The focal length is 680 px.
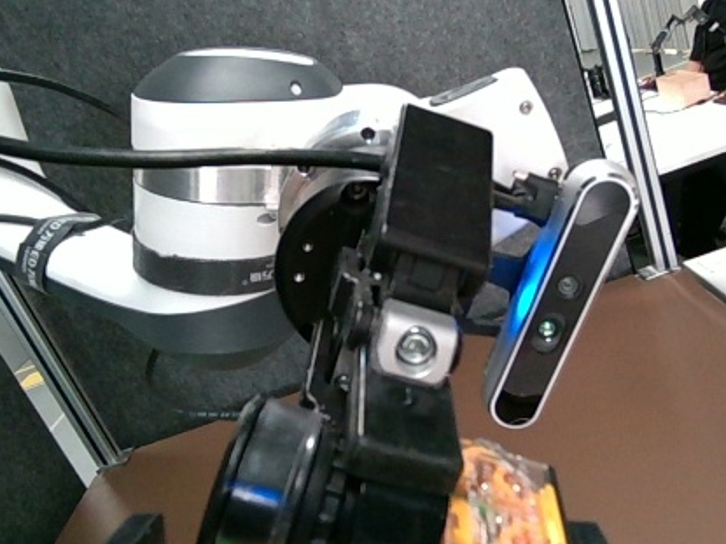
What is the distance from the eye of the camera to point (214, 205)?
0.319 m

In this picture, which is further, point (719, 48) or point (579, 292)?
point (719, 48)

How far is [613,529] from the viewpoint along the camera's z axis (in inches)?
28.90

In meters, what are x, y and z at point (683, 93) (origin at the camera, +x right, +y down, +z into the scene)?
(1.217, -0.679, 2.492)

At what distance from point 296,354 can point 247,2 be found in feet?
2.204

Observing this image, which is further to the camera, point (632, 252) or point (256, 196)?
point (632, 252)

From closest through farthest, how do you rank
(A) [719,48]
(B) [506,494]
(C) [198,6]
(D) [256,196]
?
(B) [506,494] < (D) [256,196] < (C) [198,6] < (A) [719,48]

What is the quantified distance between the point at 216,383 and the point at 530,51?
904 mm

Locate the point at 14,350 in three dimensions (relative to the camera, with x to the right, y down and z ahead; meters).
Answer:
(-0.648, 0.148, 1.309)

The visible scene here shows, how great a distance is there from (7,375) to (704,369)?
1215 millimetres

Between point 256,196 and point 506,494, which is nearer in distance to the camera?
point 506,494

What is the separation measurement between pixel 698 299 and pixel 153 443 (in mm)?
1088

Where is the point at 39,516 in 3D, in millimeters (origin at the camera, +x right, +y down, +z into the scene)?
(-581, 443, 1249)

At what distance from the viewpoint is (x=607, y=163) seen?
236mm

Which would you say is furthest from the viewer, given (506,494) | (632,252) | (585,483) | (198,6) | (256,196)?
(632,252)

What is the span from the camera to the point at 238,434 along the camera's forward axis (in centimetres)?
16.2

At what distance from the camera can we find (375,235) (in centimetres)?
19.1

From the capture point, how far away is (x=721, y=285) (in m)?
1.131

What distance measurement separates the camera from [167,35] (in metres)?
1.212

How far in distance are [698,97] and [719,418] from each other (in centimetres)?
201.6

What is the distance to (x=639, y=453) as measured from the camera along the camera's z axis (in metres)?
0.831

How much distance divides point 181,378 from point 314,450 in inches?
52.18

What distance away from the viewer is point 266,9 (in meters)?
1.208
